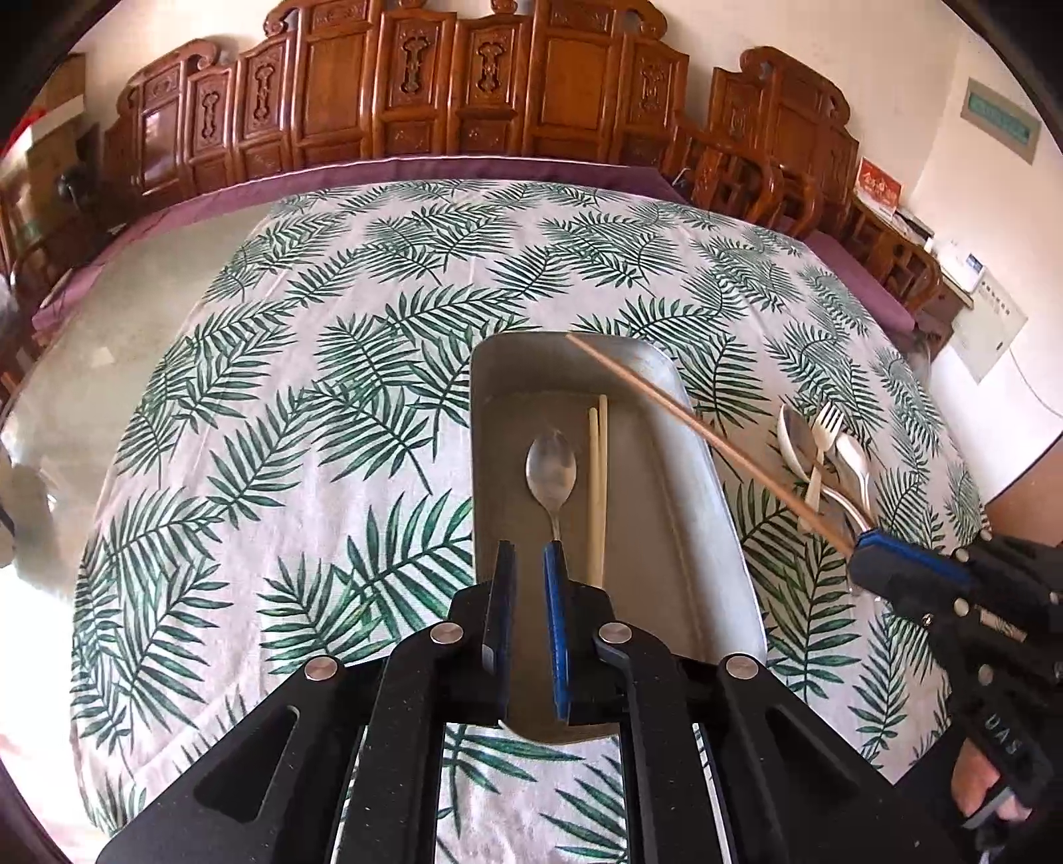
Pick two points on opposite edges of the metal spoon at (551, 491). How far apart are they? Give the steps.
Actual span ≈ 5.4 cm
Opposite edges: (551, 431), (551, 524)
Apparent span = 524 − 431 = 93 px
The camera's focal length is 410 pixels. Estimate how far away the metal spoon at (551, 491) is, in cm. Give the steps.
Depth = focal length × actual span ÷ apparent span = 410 × 5.4 ÷ 93 = 23.8 cm
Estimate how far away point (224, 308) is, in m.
0.30
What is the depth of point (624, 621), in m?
0.20
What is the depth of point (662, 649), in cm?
7.4
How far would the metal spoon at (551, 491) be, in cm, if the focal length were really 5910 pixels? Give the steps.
Depth = focal length × actual span ÷ apparent span = 5910 × 5.4 ÷ 93 = 343.2 cm
